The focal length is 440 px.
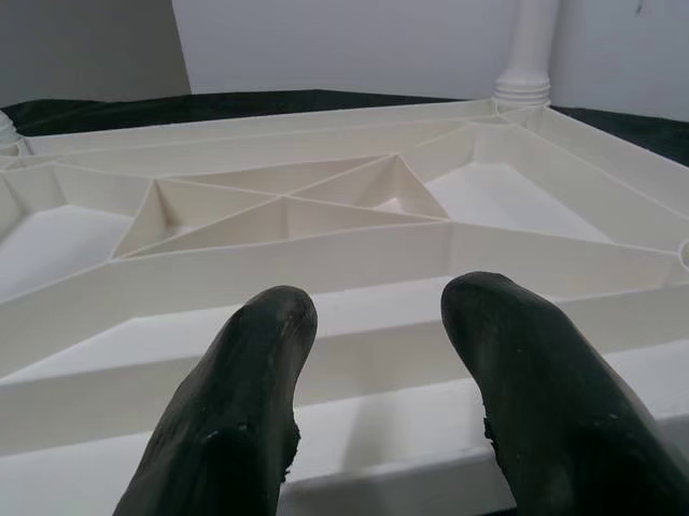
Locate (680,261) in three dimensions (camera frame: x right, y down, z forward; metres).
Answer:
(0.132, 0.003, 0.171)

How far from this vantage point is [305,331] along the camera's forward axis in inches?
3.50

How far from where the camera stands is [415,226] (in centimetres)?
19.8

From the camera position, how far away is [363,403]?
15.6 cm

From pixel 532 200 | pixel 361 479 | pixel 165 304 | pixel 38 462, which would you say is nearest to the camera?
pixel 361 479

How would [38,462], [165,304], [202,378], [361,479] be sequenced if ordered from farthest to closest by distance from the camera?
[165,304] > [38,462] > [361,479] > [202,378]

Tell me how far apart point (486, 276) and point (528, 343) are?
0.091ft

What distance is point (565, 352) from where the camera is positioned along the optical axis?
66 mm

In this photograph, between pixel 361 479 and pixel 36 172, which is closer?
pixel 361 479

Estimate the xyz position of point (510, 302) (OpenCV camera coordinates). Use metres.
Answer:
(0.030, 0.009, 0.079)

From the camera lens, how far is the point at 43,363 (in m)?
0.180

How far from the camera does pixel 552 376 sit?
61mm

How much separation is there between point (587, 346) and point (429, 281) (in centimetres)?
13.6

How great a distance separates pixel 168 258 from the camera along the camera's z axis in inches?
7.47

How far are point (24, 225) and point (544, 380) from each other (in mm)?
337

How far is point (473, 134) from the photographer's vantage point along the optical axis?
0.336 metres

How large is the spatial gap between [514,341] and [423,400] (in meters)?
0.097

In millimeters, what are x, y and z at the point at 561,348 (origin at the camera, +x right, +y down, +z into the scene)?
(33, 15, 66)

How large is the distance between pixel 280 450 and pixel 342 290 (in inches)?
5.55

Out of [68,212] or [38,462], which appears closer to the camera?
[38,462]

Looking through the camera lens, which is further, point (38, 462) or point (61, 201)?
point (61, 201)

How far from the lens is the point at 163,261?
19.0 cm

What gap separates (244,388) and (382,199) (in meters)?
0.233
